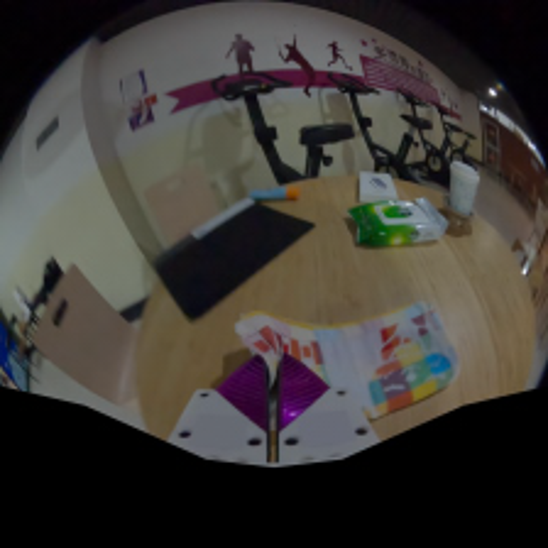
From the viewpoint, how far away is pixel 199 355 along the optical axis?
282 mm

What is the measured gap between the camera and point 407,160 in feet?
8.040

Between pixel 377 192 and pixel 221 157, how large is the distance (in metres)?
1.569

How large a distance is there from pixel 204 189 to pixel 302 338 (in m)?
1.196

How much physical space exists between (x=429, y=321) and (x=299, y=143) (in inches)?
36.76

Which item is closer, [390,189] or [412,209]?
[412,209]

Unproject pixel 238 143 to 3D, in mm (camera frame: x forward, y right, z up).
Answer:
(1607, -312, 1136)

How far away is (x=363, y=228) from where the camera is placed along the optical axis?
386 mm

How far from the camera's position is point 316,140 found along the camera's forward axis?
82.3 centimetres

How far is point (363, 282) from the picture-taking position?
1.062 feet

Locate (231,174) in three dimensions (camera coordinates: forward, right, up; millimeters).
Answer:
(1765, -388, 886)

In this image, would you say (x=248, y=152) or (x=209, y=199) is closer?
(x=209, y=199)

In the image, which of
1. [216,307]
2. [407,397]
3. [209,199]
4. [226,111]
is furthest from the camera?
[226,111]

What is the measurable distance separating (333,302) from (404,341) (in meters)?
0.122

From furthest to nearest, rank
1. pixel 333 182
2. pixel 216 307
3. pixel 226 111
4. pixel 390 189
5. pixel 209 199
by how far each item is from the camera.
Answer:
1. pixel 226 111
2. pixel 209 199
3. pixel 333 182
4. pixel 390 189
5. pixel 216 307

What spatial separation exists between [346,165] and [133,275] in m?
2.430

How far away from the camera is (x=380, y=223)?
371mm

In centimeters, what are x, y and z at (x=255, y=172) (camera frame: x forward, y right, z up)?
(184.3, -17.3, 94.0)

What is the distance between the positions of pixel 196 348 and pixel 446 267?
452 mm

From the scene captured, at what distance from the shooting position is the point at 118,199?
1.086m

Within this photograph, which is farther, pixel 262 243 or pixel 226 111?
pixel 226 111

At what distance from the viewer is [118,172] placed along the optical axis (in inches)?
45.54

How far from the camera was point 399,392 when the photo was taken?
0.585 ft
